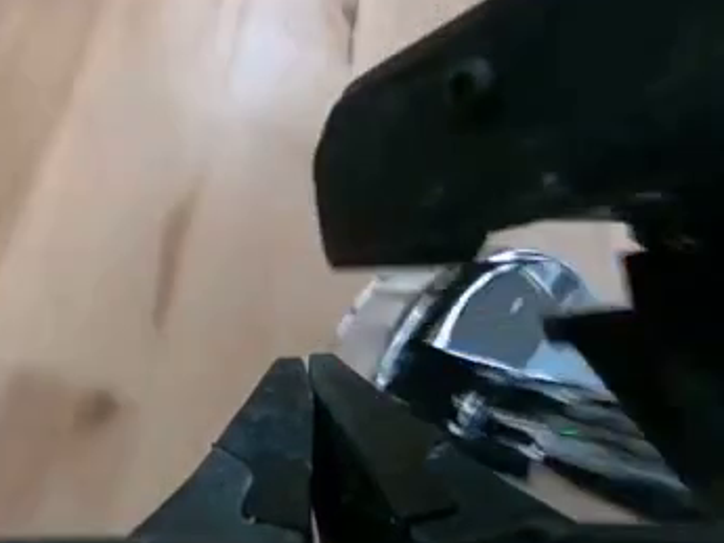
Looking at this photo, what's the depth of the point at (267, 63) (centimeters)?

25.6 cm

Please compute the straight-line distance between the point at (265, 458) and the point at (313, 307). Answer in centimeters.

14.4 cm

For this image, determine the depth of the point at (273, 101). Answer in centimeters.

24.8 cm

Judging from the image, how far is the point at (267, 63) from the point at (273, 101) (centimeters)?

1.9 cm

